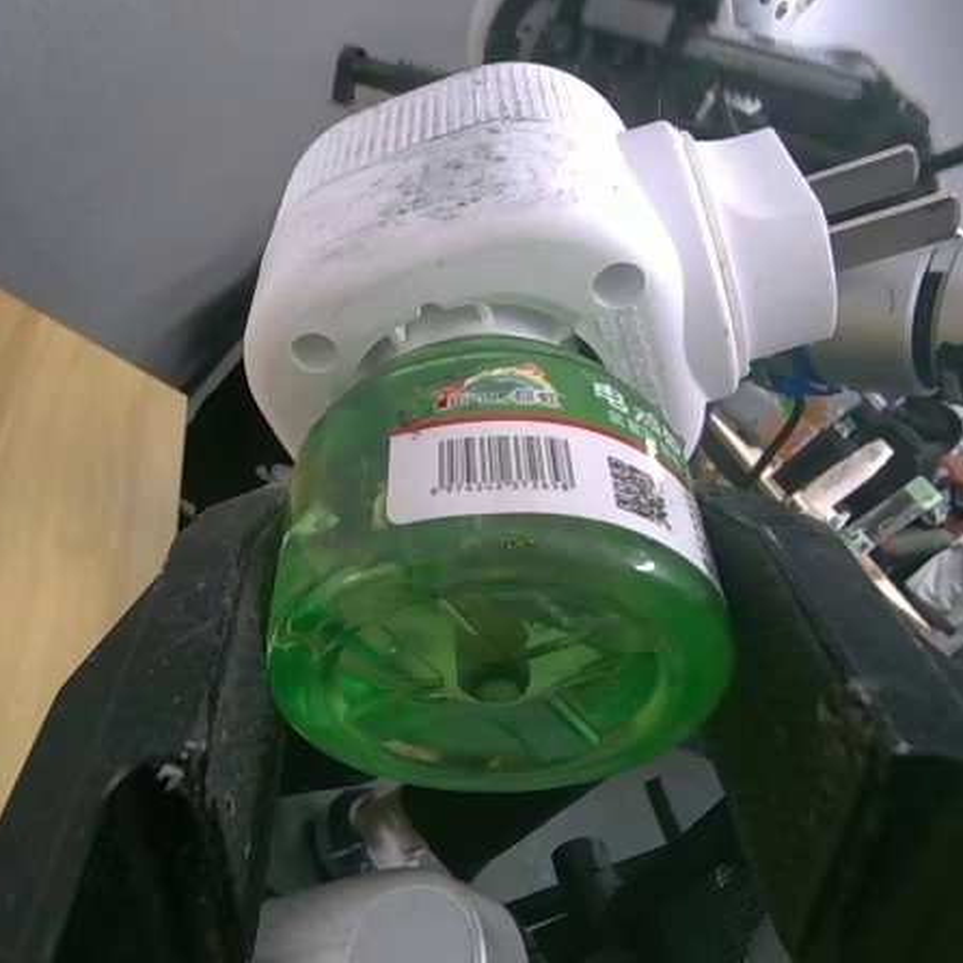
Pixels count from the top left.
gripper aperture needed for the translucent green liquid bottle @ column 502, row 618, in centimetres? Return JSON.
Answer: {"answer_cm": 3.7}
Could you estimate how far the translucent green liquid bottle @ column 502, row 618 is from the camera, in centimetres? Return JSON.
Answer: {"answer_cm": 7.2}
